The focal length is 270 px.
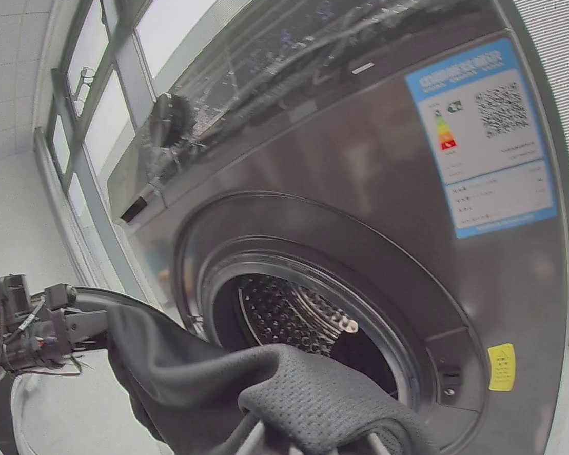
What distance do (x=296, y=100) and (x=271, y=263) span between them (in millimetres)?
155

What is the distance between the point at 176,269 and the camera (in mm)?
392

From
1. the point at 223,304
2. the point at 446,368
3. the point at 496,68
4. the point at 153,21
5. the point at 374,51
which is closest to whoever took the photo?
the point at 496,68

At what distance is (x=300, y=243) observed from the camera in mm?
243

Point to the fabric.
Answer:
[305,391]

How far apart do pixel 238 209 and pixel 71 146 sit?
309.6cm

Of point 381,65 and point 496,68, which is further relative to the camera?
point 381,65

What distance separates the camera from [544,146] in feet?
0.351

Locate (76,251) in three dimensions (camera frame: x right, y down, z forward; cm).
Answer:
(-272.2, 28.1, 300.3)

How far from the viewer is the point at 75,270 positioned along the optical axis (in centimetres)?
305.8

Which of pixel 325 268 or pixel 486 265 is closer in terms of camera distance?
pixel 486 265

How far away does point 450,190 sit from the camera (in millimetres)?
147

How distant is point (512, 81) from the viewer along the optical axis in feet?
0.349

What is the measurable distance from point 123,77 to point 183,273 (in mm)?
1453

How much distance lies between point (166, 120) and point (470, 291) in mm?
320

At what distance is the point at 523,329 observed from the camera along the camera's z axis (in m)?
0.140

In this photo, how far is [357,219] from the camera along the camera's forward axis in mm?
194

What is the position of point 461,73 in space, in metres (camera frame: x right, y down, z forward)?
(0.099, -0.091, 0.121)
